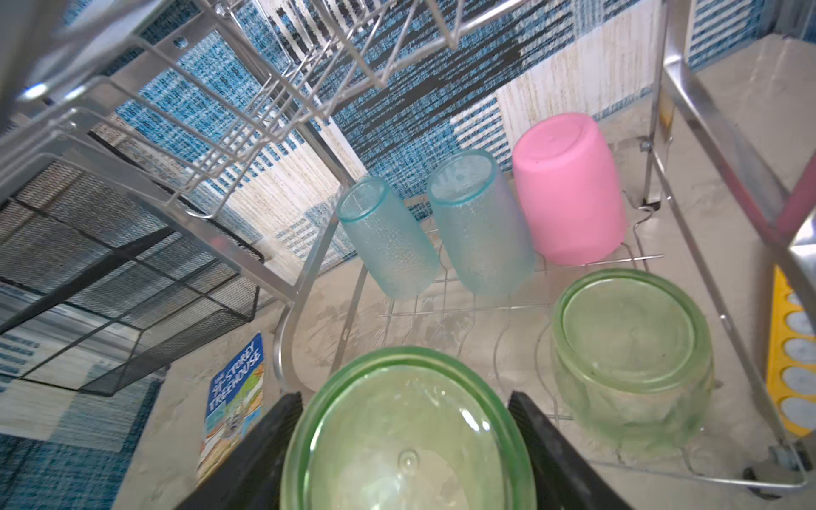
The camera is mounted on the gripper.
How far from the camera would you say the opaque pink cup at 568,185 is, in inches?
It's 8.1 in away.
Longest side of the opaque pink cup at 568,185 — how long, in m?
I'd say 0.119 m.
